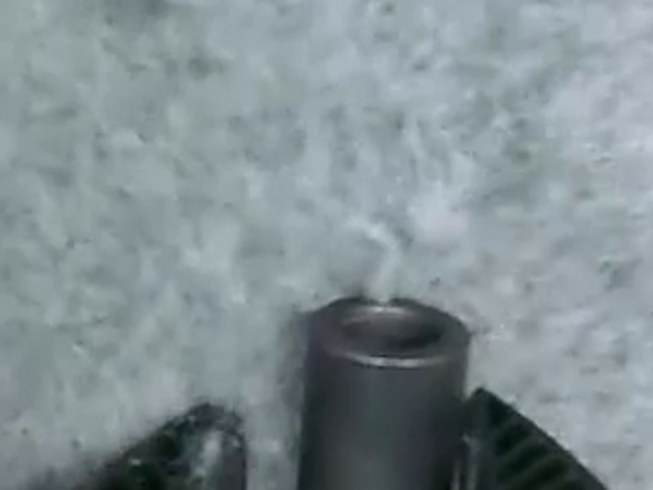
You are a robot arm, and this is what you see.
(1) Depth estimate for the spot at (181, 31), please.
A. 223 millimetres
B. 122 millimetres
Solution: B. 122 millimetres
(2) For this image, determine the depth of the spot at (375, 229).
A. 131 millimetres
B. 78 millimetres
Solution: A. 131 millimetres
(3) If I'm looking through this camera, how far away is the spot at (314, 116)?
A. 259 millimetres
B. 126 millimetres
Solution: B. 126 millimetres
(4) What is the depth value of the spot at (412, 194)?
A. 130 millimetres
B. 194 millimetres
Solution: A. 130 millimetres
(5) In this picture, how far from the camera is the spot at (72, 120)?
A. 628 millimetres
B. 212 millimetres
C. 365 millimetres
D. 123 millimetres
Solution: D. 123 millimetres
(6) I want to know how far the spot at (621, 275) is from the camera.
A. 333 millimetres
B. 135 millimetres
C. 212 millimetres
D. 86 millimetres
Solution: B. 135 millimetres
